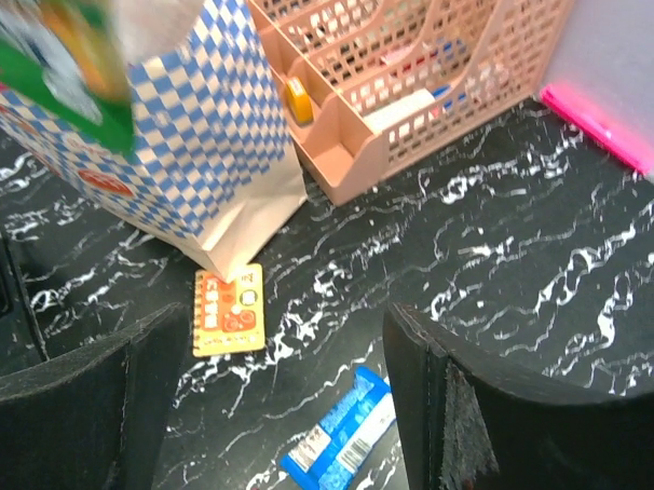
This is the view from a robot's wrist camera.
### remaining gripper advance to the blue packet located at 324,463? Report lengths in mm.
about 24 millimetres

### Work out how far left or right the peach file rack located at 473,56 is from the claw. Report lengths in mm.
187 millimetres right

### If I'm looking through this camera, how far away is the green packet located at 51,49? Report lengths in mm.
about 246 millimetres

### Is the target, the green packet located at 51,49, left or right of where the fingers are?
left

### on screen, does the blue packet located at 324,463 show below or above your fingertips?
below

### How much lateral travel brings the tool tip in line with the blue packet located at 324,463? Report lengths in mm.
22 millimetres right

